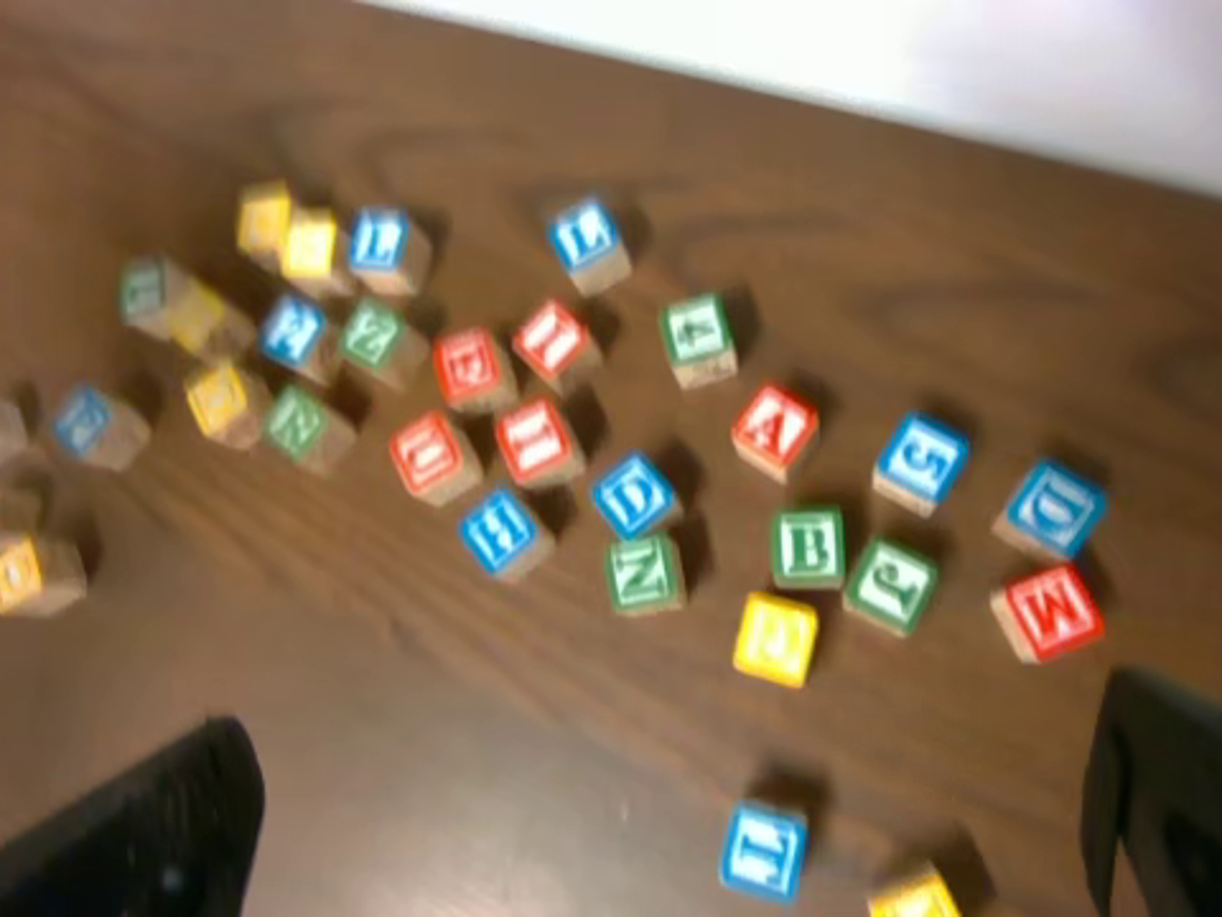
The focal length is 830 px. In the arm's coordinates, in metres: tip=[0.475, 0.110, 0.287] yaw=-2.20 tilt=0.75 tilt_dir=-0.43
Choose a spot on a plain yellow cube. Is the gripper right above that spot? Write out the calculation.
Plain yellow cube: pixel (777, 622)
Going straight down, the gripper lands at: (770, 724)
Offset right in the picture ≈ 0.007 m
Offset up in the picture ≈ 0.042 m
Picture right, in the arm's axes = (cos(yaw), sin(yaw)) = (cos(-2.20), sin(-2.20)) = (-0.589, -0.808)
Picture up, in the arm's axes = (-sin(yaw), cos(yaw)) = (0.808, -0.589)
Move = offset right * picture right + offset up * picture up = 0.007 * (-0.589, -0.808) + 0.042 * (0.808, -0.589) = (0.030, -0.030) m
New position = tip + move = (0.475, 0.110) + (0.030, -0.030) = (0.505, 0.080) m
Length of the move = sqrt(0.030^2 + (-0.030)^2) = 0.042 m
Lined up (within 0.02 m)? 0.042 >= 0.02, so no
